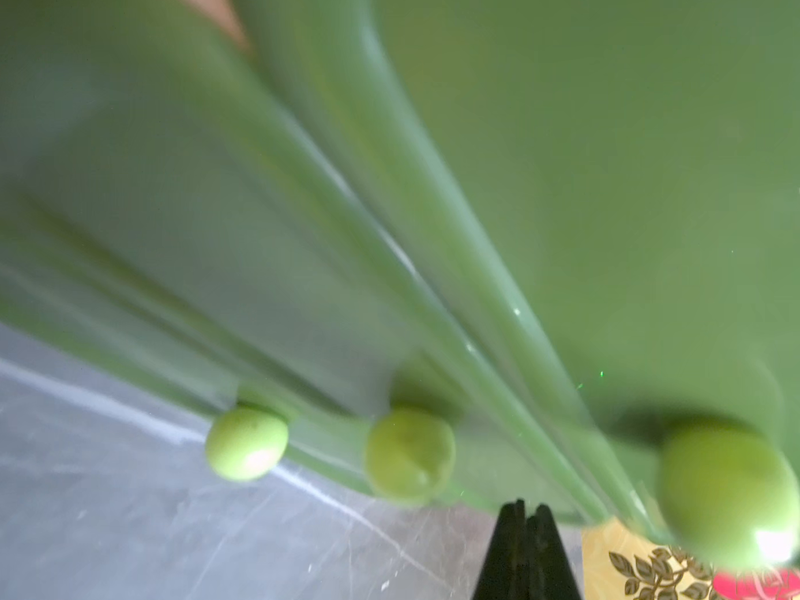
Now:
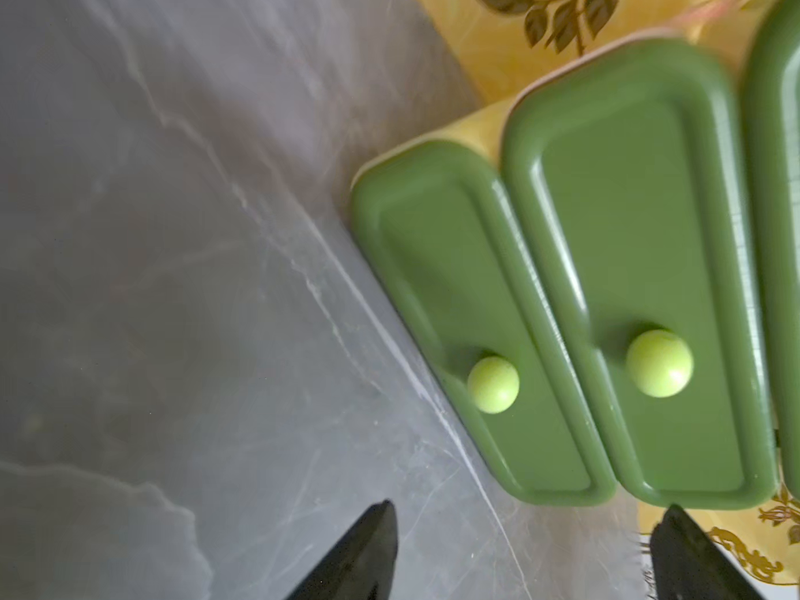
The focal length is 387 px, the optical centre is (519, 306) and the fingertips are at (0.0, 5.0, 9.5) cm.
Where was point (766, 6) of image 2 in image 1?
out of view
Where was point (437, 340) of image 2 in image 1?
[173, 374]
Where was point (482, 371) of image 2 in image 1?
[219, 434]
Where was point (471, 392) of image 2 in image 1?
[214, 458]
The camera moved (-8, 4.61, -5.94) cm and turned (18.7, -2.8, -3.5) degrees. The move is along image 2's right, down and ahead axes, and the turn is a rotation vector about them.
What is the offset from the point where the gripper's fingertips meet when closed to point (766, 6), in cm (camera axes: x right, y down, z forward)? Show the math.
In image 1: out of view, so can't triangulate
Depth ≈ 9.8 cm
Right of the camera ≈ 6.3 cm
Down from the camera ≈ -7.1 cm
From the fingertips = (right, down, depth) - fingertips = (6.3, -7.1, 9.8) - (0.0, 5.0, 9.5) = (6.3, -12.1, 0.3) cm
Would closing now pinch that exact spot? no
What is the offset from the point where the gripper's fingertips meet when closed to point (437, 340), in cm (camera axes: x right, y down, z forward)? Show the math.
In image 1: (173, 374)
Lens distortion: small
With the camera's turn undone = (173, 374) rotated by (-18.7, 2.8, 3.5) degrees = (163, 487)
Shift in x = 163 - 437 = -274 px
Pixels from centre = 163 - 519 = -356 px
Depth = (focal length · move right - pixels from centre · move ahead) / shift = (387 · (-8) - (-356) · (-5.94)) / (-274) = (-3096 - 2114.64) / (-274) = -5210.64 / (-274) = 19.0 cm
Right of the camera ≈ -4.0 cm
Down from the camera ≈ 1.5 cm
From the fingertips = (right, down, depth) - fingertips = (-4.0, 1.5, 19.0) - (0.0, 5.0, 9.5) = (-4.0, -3.5, 9.5) cm
Would closing now pinch that exact spot? no
